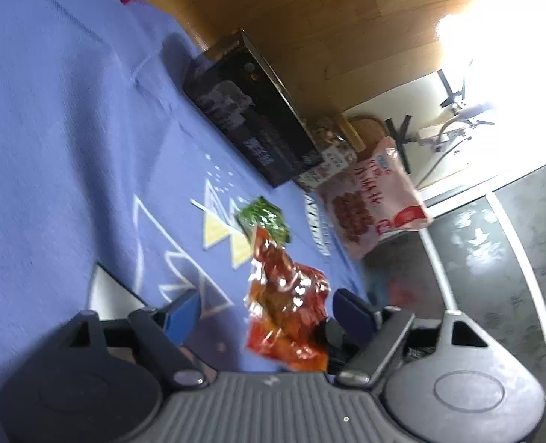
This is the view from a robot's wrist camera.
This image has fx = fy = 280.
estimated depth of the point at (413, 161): 68.3 cm
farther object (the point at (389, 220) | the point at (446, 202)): The point at (446, 202)
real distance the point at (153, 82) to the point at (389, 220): 55.1 cm
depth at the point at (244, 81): 26.9 cm
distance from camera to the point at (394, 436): 3.8 cm
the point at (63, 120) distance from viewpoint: 11.4 cm
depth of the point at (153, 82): 20.4 cm
